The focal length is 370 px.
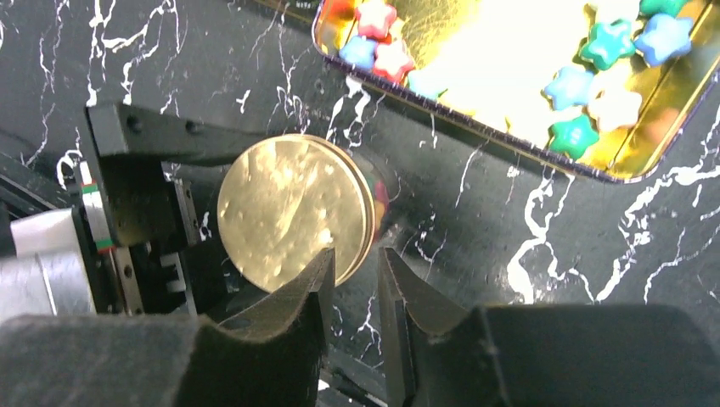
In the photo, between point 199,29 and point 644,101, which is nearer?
point 644,101

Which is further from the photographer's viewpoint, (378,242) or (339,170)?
(378,242)

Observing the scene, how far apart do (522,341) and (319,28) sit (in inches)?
7.35

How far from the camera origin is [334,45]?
0.212 meters

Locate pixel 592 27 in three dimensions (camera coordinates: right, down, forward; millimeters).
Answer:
(118, -92, 185)

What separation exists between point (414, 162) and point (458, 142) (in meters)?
0.029

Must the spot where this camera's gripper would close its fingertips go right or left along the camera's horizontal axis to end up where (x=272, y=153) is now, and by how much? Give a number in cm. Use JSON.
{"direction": "left", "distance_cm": 4.2}

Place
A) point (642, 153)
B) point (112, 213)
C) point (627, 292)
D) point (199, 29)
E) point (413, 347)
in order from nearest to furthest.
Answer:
1. point (413, 347)
2. point (112, 213)
3. point (642, 153)
4. point (627, 292)
5. point (199, 29)

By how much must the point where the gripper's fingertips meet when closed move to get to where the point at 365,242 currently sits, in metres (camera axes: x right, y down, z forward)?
(0.004, -0.002, 0.030)

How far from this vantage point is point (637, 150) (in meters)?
0.180

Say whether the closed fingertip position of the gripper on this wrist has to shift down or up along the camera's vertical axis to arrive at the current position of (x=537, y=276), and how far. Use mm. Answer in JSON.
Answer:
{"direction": "down", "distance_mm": 23}

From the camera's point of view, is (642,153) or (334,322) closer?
(642,153)

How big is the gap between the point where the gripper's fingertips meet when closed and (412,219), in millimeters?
96

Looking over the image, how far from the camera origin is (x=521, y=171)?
21.8 cm

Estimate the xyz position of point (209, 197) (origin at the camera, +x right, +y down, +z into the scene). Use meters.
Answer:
(-0.112, -0.008, 0.272)

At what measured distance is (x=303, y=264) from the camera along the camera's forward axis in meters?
0.186

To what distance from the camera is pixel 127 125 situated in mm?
155

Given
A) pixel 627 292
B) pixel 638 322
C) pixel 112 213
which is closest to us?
pixel 638 322

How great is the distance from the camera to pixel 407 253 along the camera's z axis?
0.792ft

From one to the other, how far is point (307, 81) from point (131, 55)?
0.144 m

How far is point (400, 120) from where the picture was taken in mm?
231

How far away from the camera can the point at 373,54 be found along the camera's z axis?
21.5cm

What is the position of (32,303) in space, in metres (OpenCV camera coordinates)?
(-0.090, 0.026, 0.100)

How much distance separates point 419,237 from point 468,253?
0.032m

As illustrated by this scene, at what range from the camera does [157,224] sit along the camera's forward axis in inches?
7.00

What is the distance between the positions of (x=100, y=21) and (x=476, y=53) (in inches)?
10.86

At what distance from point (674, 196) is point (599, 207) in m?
0.037
